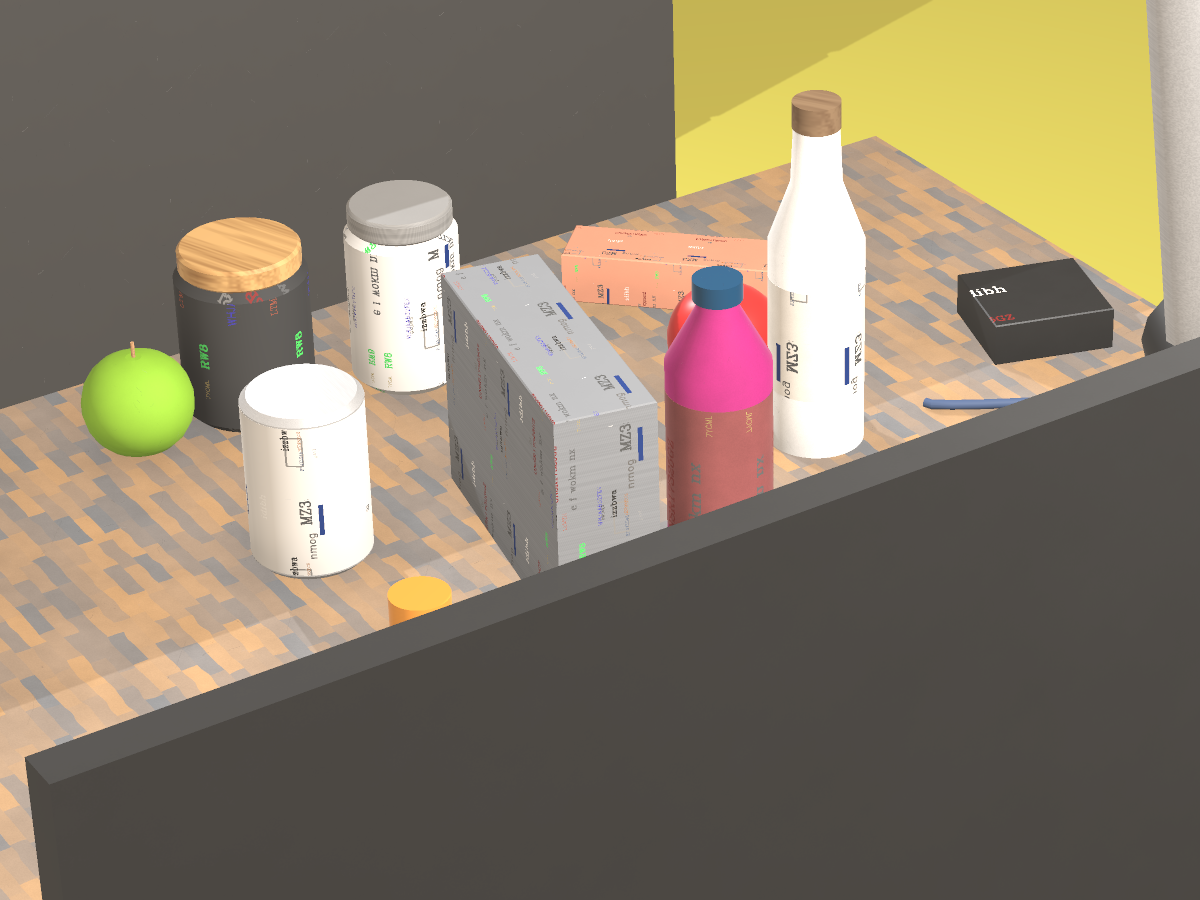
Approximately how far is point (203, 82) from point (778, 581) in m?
1.415

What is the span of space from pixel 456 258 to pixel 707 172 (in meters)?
1.782

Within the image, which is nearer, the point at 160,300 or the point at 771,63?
the point at 160,300

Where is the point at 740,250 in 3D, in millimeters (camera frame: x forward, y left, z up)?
(2582, -93, 133)

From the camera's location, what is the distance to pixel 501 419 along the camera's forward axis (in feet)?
7.450

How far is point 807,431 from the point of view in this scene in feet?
7.894

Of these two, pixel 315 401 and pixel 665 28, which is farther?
pixel 665 28

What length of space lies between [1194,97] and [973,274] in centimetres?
41.4

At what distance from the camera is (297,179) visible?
2.901m

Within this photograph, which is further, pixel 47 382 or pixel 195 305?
pixel 47 382

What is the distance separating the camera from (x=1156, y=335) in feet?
7.478

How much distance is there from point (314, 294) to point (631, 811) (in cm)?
149.8

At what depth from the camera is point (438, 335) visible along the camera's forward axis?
2.477 meters

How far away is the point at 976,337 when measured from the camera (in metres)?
2.539

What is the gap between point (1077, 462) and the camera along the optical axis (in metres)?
1.551

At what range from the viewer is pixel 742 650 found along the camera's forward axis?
4.897 feet

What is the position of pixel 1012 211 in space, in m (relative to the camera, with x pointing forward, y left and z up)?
(4.132, -0.439, 0.254)
